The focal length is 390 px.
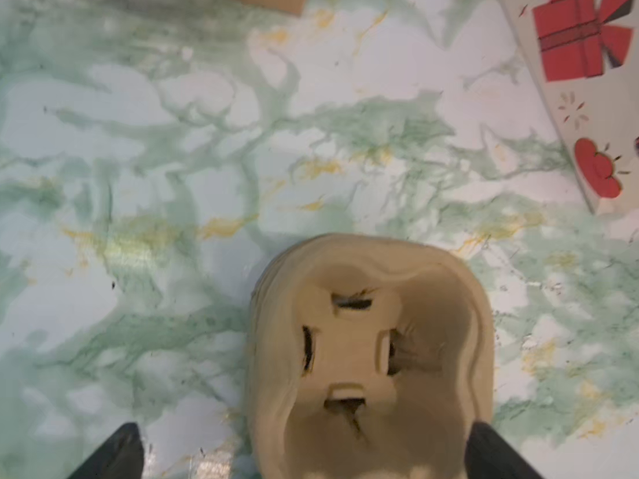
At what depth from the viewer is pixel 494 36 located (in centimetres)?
27.7

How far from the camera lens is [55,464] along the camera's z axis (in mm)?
201

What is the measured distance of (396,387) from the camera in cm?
21.3

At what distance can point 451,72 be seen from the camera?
10.54 inches

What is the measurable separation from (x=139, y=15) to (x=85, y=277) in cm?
14.7

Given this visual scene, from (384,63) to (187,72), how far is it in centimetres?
12.7

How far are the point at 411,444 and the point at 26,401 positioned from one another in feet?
0.64

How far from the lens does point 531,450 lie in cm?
26.4

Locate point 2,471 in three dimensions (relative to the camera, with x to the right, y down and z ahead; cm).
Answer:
(-16.1, 10.9, 19.5)

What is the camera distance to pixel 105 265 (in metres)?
0.21

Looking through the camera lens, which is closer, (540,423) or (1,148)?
(1,148)

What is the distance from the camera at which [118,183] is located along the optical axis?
0.21 m

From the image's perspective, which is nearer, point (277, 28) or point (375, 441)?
point (375, 441)

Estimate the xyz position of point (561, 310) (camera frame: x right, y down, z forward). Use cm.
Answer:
(16.4, 4.4, 27.6)

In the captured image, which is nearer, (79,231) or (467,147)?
(79,231)

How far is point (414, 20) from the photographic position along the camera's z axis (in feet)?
0.86

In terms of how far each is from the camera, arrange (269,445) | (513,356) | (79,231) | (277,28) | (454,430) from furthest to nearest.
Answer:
1. (513,356)
2. (277,28)
3. (79,231)
4. (454,430)
5. (269,445)

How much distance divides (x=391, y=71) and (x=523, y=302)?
0.17 meters

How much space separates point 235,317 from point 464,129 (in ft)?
0.62

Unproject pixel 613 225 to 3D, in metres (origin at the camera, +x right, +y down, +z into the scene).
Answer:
(0.211, -0.010, 0.290)

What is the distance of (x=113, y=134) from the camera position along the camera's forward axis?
21.6cm

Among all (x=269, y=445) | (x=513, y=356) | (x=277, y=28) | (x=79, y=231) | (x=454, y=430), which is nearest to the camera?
(x=269, y=445)

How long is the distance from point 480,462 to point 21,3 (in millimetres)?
293
